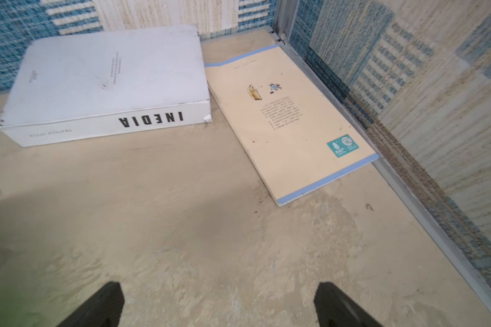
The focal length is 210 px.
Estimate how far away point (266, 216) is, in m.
0.25
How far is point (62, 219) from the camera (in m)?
0.25
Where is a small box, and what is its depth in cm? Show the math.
Location: (109, 82)
Edge pixels: (9, 95), (204, 69)
Size in pixels = √((204 − 9)² + (95 − 69)²) = 197 px
Actual size ≈ 27.5 cm
Distance = focal length × actual size ÷ size in pixels = 210 × 27.5 ÷ 197 = 29.3 cm
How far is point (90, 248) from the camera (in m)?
0.23
